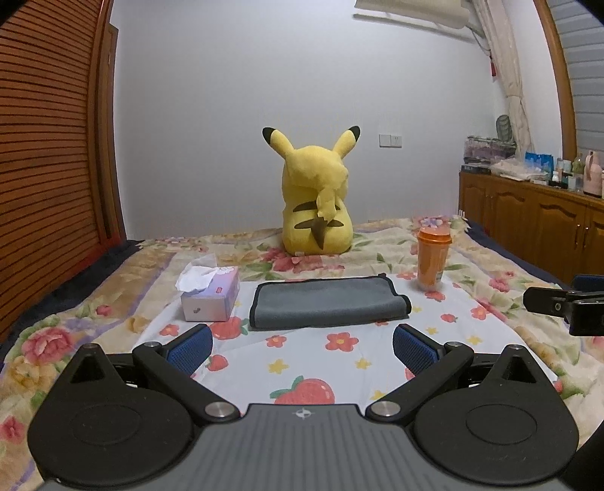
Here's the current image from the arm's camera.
nearer the camera? the point at (279, 235) or the point at (312, 358)
the point at (312, 358)

Please tell me whether the point at (251, 159) or the point at (449, 427) is farther from the camera.
The point at (251, 159), I'd say.

depth from camera for the point at (233, 258)
940 mm or so.

Find the real distance, not the image one, between the point at (233, 258) and the point at (279, 235).
It comes to 234 mm.

distance camera the point at (121, 280)
Somewhere near 680 mm.

